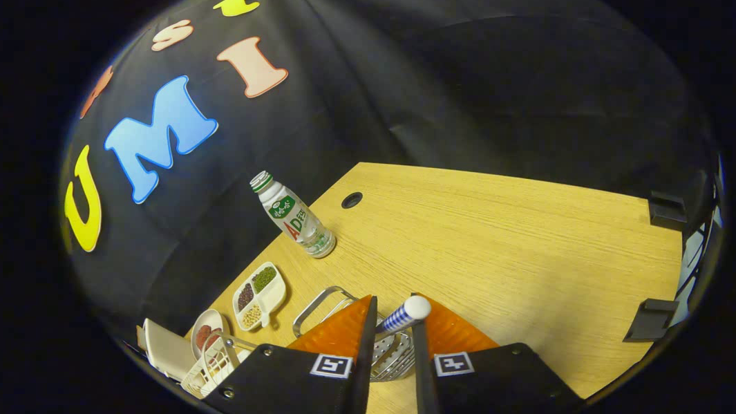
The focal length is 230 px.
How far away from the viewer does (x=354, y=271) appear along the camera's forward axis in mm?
353

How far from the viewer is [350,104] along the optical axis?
783 millimetres

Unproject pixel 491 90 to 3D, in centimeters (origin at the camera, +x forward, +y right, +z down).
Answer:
(49.7, 34.1, -38.9)

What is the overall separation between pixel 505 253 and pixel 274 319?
1.304ft

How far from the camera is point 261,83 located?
1.963 ft

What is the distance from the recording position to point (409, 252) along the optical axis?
32.9 centimetres

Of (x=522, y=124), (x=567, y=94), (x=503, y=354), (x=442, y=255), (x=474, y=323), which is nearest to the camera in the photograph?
(x=503, y=354)

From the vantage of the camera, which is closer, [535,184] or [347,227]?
[535,184]

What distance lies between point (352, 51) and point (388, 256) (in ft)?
2.630

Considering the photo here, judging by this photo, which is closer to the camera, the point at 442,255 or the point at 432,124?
the point at 442,255

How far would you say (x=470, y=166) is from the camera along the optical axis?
75.6 centimetres

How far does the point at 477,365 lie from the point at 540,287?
195mm

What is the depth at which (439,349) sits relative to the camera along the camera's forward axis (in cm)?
7.7

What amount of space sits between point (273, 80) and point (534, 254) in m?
0.883

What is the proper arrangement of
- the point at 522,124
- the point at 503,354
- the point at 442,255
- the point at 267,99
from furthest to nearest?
1. the point at 267,99
2. the point at 522,124
3. the point at 442,255
4. the point at 503,354

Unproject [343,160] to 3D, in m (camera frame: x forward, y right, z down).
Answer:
(0.830, -0.093, -0.201)

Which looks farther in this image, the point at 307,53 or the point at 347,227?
the point at 307,53

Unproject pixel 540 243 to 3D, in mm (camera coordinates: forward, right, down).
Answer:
(219, 214, 53)

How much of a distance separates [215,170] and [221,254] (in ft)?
0.962

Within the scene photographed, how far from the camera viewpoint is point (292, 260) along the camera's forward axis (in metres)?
0.463

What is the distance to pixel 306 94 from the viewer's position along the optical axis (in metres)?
0.699

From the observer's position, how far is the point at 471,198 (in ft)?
1.166

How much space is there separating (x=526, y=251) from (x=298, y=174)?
69.4 centimetres
